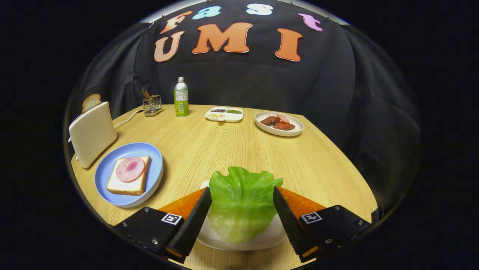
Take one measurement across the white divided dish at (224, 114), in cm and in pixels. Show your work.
Actual size ≈ 17.0 cm
Opposite edges: (205, 113), (243, 115)
Size in pixels = √((243 - 205)² + (115 - 113)²) = 38 px
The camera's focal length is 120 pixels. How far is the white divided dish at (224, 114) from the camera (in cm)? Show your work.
Distance = focal length · actual size / size in pixels = 120 · 17.0 / 38 = 53.7 cm
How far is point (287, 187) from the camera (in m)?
0.21
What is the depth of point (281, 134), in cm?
39.0
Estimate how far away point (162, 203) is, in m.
0.15
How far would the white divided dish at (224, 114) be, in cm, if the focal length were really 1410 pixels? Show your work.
Distance = focal length · actual size / size in pixels = 1410 · 17.0 / 38 = 630.8 cm
